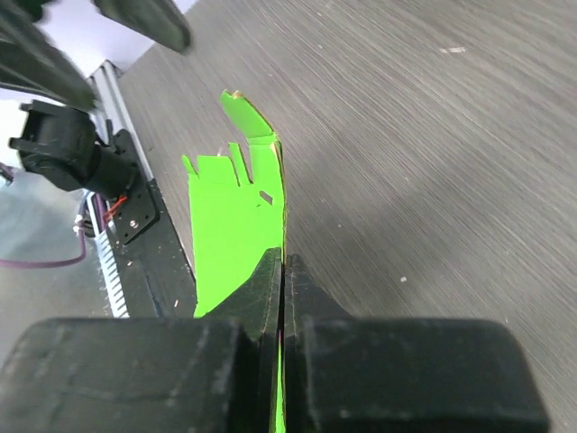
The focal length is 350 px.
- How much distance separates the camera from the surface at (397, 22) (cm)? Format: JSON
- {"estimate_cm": 39.7}
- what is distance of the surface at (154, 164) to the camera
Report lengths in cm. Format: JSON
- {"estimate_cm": 51.0}
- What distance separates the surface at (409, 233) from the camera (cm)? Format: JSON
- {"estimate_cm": 31.8}
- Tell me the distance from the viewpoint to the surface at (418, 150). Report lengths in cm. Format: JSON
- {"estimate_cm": 33.8}
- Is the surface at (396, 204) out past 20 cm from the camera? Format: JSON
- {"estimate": true}
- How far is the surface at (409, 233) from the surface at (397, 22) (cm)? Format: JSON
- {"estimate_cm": 24.8}
